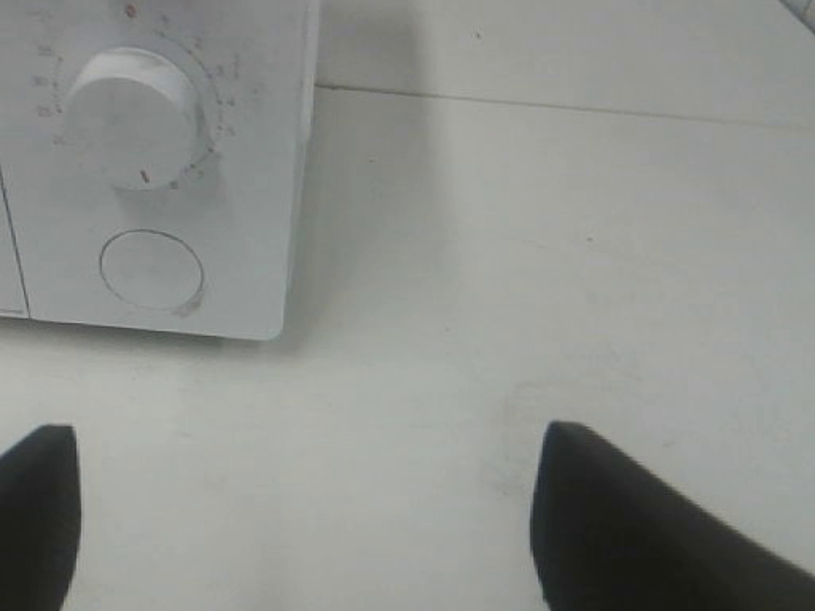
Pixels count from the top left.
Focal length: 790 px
Input: Quick one: is the round button near [152, 271] under 8cm wide?
Output: Yes.
